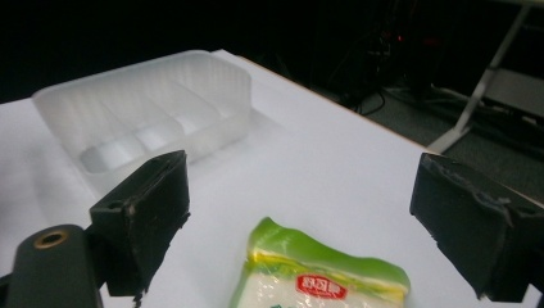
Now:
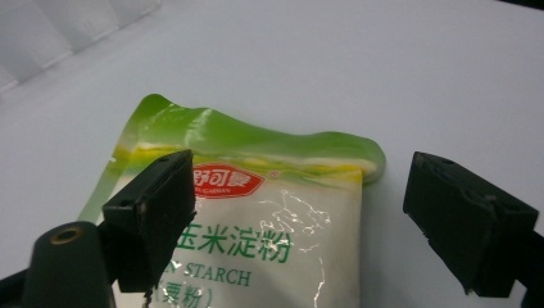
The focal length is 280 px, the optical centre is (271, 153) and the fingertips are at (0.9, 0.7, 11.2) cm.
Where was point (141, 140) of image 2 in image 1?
[260, 248]
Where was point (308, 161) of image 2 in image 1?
[368, 279]
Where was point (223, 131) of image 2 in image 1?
[311, 248]
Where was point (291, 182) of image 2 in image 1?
[365, 295]
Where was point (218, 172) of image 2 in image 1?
[321, 281]
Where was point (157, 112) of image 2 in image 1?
[268, 229]
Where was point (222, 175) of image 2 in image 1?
[323, 283]
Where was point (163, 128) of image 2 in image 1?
[274, 242]
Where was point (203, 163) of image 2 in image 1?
[309, 273]
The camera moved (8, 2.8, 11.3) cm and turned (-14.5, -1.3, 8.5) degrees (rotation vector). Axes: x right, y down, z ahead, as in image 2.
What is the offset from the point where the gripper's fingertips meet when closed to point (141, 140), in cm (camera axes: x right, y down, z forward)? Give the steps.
Match in image 1: (260, 248)
Lens distortion: small
Corrected for the turn = (260, 248) rotated by (14.5, 1.3, -8.5) degrees = (275, 174)
Shift in x = 275 − 141 = 134 px
Pixels from centre = 275 − 271 = 4 px
Depth = (focal length × move right − pixels from centre × move ahead) / shift = (280 × 8 − 4 × 11.3) / 134 = (2240 − 45.2) / 134 = 2194.8 / 134 = 16.4 cm
Right of the camera = (x − centre x) × depth / focal length = (141 − 271) × 16.4 / 280 = -7.6 cm
Down from the camera = (y − centre y) × depth / focal length = (140 − 153) × 16.4 / 280 = -0.8 cm
From the fingertips = (right, down, depth) − fingertips = (-7.6, -0.8, 16.4) − (0.9, 0.7, 11.2) = (-8.5, -1.5, 5.2) cm
Would closing now pinch that exact spot? no
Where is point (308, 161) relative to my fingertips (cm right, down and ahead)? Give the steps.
Match in image 1: (368, 279)
Lens distortion: small
Corrected for the turn = (368, 279) rotated by (14.5, 1.3, -8.5) degrees = (380, 187)
Shift in x = 380 − 308 = 72 px
Pixels from centre = 380 − 271 = 109 px
Depth = (focal length × move right − pixels from centre × move ahead) / shift = (280 × 8 − 109 × 11.3) / 72 = (2240 − 1231.7) / 72 = 1008.3 / 72 = 14.0 cm
Right of the camera = (x − centre x) × depth / focal length = (308 − 271) × 14.0 / 280 = 1.9 cm
Down from the camera = (y − centre y) × depth / focal length = (161 − 153) × 14.0 / 280 = 0.4 cm
From the fingertips = (right, down, depth) − fingertips = (1.9, 0.4, 14.0) − (0.9, 0.7, 11.2) = (1.0, -0.3, 2.8) cm
Would closing now pinch that exact spot? no
